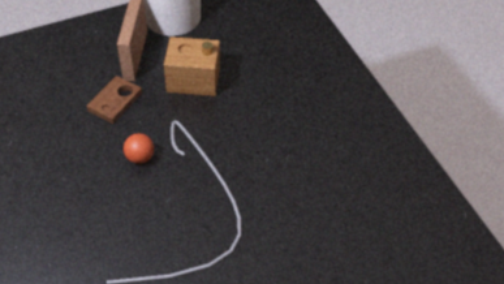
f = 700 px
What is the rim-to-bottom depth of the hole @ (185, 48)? approximately 6 mm
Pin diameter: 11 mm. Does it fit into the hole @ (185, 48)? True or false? true
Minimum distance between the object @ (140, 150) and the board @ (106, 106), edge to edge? approximately 53 mm
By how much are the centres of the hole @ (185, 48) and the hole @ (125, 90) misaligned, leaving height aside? approximately 97 mm
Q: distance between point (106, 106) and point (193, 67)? approximately 138 mm
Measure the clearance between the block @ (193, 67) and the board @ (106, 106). approximately 36 mm
